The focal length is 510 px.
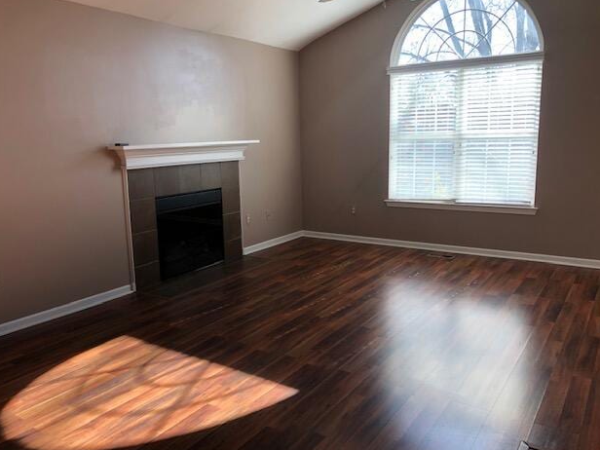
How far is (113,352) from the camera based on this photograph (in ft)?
11.1

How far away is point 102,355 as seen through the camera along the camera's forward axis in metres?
3.32

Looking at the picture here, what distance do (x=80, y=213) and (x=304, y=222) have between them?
3.34 meters

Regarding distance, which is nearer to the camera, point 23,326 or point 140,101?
point 23,326

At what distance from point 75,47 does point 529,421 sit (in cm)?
398

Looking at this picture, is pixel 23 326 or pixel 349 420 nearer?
pixel 349 420

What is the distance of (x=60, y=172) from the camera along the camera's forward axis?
13.0ft

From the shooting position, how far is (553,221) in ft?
17.2

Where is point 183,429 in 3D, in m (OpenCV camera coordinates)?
(-0.56, 0.98, 2.46)

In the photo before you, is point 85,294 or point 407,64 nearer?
point 85,294

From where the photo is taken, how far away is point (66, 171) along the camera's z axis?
4.00m

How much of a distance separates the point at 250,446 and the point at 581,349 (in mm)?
2218

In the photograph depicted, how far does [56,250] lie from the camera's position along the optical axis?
400cm

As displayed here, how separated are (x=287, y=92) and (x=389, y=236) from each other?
2.19 m

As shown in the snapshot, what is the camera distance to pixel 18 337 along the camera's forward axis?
361 cm

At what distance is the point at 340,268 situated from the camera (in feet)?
17.3

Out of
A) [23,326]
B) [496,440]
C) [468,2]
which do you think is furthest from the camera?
[468,2]

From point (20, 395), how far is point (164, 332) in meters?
1.04

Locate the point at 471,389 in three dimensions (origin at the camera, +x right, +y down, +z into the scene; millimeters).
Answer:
(932, 890, 2787)

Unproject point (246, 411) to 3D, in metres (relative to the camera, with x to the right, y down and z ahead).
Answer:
(-0.27, 0.94, 2.60)

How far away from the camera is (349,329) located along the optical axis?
3.64 metres

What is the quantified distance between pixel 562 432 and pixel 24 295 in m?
3.57

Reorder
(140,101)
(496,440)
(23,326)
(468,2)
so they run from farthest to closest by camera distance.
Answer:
(468,2) → (140,101) → (23,326) → (496,440)
